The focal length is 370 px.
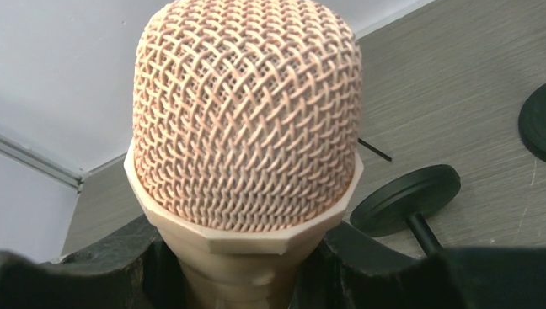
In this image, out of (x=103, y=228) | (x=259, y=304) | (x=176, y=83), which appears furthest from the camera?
(x=103, y=228)

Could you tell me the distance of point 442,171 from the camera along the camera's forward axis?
1.096 feet

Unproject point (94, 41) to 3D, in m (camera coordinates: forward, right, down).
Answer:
(0.628, -0.320, -0.202)

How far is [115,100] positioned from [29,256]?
42.6 cm

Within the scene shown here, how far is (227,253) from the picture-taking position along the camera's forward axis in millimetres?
77

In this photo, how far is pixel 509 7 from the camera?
484 mm

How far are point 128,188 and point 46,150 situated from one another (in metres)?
0.28

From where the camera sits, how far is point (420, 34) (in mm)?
543

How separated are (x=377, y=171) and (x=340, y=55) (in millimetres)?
419

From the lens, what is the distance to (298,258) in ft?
0.28

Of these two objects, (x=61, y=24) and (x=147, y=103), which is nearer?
(x=147, y=103)

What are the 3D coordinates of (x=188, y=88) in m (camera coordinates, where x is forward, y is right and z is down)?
(0.064, -0.015, -0.012)

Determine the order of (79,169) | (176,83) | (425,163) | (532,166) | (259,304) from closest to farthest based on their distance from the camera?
(176,83), (259,304), (532,166), (425,163), (79,169)

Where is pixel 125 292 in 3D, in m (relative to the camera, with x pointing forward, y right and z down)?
(0.060, -0.025, 0.023)

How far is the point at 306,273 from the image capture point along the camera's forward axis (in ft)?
0.32

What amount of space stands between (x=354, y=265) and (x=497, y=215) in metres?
0.37

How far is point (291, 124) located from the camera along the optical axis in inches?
2.64

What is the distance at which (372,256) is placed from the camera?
7.7 centimetres

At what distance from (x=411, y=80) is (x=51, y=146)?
81.4 centimetres

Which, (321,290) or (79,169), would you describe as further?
(79,169)

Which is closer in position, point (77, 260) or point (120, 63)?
point (77, 260)

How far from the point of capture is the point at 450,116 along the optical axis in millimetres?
453
